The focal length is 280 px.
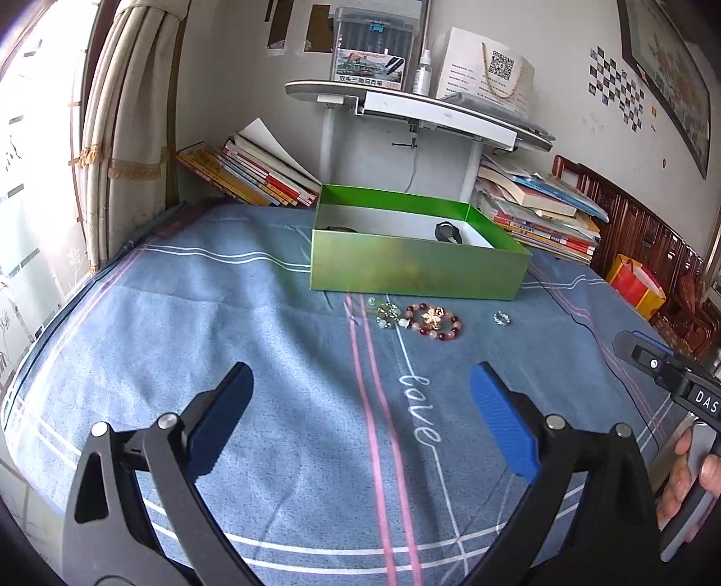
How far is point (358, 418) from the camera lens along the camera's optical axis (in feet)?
0.594

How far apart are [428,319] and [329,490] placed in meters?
0.191

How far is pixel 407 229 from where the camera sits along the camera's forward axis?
0.469 metres

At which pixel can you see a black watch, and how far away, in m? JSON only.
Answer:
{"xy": [447, 232], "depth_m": 0.472}

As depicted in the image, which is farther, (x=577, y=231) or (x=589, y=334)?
(x=577, y=231)

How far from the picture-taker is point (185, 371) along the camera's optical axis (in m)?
0.188

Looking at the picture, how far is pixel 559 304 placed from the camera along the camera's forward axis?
35.9cm

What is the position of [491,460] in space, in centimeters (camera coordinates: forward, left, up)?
(15.7, -9.7, -12.8)

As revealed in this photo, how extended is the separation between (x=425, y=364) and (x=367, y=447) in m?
0.098

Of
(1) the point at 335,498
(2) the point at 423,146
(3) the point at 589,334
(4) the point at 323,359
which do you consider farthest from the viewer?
(2) the point at 423,146

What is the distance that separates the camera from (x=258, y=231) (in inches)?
16.22

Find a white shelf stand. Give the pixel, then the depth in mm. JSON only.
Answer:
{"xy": [419, 108], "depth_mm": 323}

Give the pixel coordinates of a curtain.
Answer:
(131,126)

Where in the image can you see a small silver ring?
(501,318)

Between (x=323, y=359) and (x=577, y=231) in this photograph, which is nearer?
(x=323, y=359)

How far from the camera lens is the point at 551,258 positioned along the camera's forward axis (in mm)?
489

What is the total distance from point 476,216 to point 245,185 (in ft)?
1.436

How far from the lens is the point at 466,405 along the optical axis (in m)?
0.200

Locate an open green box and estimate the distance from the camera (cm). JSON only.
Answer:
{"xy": [417, 268], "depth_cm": 30.2}

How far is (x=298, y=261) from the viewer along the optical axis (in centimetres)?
36.0

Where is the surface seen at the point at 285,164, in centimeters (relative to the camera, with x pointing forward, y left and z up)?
(47.8, 14.3, 23.2)

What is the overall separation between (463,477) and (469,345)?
0.141 metres
